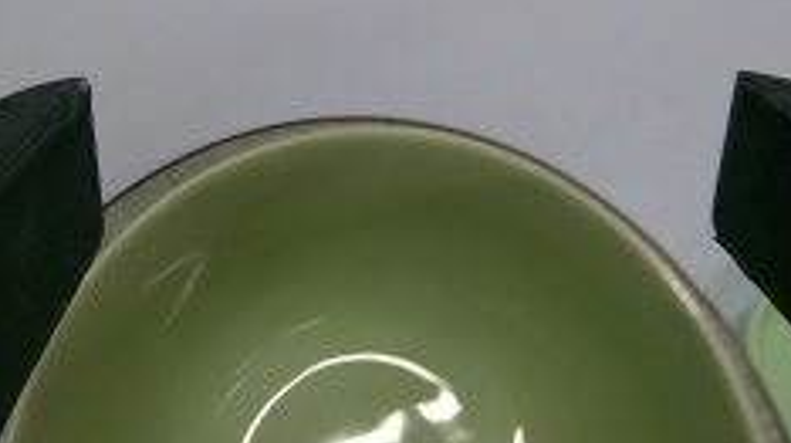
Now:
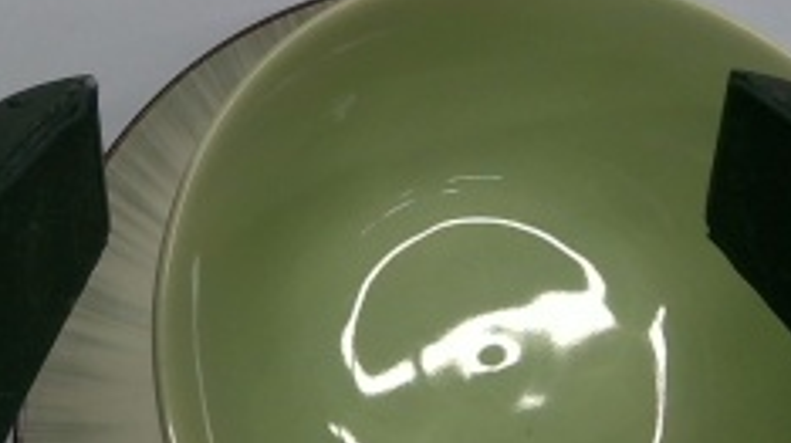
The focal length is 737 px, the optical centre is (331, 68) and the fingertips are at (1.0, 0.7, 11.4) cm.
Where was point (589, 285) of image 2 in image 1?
[452, 408]
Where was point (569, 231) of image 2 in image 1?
[431, 356]
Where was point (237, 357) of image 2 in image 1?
out of view
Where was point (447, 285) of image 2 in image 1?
[322, 420]
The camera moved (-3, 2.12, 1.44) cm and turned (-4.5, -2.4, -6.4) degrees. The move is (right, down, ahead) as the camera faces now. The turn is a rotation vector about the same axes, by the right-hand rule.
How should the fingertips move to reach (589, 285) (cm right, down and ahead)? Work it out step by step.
Same point in image 1: (452, 408)
Lens distortion: small
Corrected for the turn = (452, 408) rotated by (4.5, 2.4, 6.4) degrees = (445, 355)
Parallax in x = 445 - 589 = -144 px
Pixels from centre = 445 - 331 = 114 px
Depth = (focal length * move right - pixels from centre * move ahead) / parallax = (737 * (-3) - 114 * 1.44) / (-144) = (-2211 - 164.16) / (-144) = -2375.16 / (-144) = 16.5 cm
Right of the camera = (x - centre x) * depth / focal length = (589 - 331) * 16.5 / 737 = 5.8 cm
Down from the camera = (y - centre y) * depth / focal length = (285 - 68) * 16.5 / 737 = 4.9 cm
Offset = (right, down, depth) - fingertips = (5.8, 4.9, 16.5) - (1.0, 0.7, 11.4) = (4.8, 4.2, 5.1) cm
Between the fingers? no
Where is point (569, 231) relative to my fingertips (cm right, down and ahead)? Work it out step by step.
Same point in image 1: (431, 356)
Lens distortion: small
Corrected for the turn = (431, 356) rotated by (4.5, 2.4, 6.4) degrees = (430, 303)
Parallax in x = 430 - 569 = -139 px
Pixels from centre = 430 - 331 = 99 px
Depth = (focal length * move right - pixels from centre * move ahead) / parallax = (737 * (-3) - 99 * 1.44) / (-139) = (-2211 - 142.56) / (-139) = -2353.56 / (-139) = 16.9 cm
Right of the camera = (x - centre x) * depth / focal length = (569 - 331) * 16.9 / 737 = 5.5 cm
Down from the camera = (y - centre y) * depth / focal length = (231 - 68) * 16.9 / 737 = 3.7 cm
Offset = (right, down, depth) - fingertips = (5.5, 3.7, 16.9) - (1.0, 0.7, 11.4) = (4.5, 3.0, 5.5) cm
Between the fingers? no
